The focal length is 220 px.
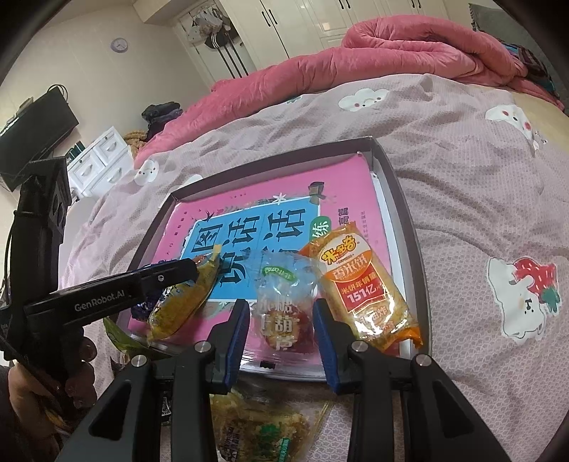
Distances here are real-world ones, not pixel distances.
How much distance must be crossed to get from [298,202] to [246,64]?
3243 millimetres

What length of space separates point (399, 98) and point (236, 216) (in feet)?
1.08

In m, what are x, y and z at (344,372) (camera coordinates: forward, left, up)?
(0.062, -0.021, -0.041)

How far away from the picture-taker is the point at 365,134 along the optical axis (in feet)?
0.77

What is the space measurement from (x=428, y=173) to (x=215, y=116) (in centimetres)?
61.1

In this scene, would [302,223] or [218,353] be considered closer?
[218,353]

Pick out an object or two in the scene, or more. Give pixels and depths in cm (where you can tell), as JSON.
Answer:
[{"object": "clear-wrapped candy packet", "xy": [284, 302]}, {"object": "orange rice-cracker packet", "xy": [362, 288], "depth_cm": 11.8}]

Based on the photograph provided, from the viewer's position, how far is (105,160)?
1.06m

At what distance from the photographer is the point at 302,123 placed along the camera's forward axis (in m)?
0.31

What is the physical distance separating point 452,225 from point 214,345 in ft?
0.60

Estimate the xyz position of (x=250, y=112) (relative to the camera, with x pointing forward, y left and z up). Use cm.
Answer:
(55.4, 9.4, 40.5)

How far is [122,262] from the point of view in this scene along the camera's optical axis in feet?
1.01

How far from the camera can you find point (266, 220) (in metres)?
0.22

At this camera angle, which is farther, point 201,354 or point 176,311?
point 176,311

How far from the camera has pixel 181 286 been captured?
173 mm

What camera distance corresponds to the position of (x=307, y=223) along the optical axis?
0.657ft

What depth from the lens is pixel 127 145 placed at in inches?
47.64

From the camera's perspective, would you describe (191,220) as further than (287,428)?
Yes
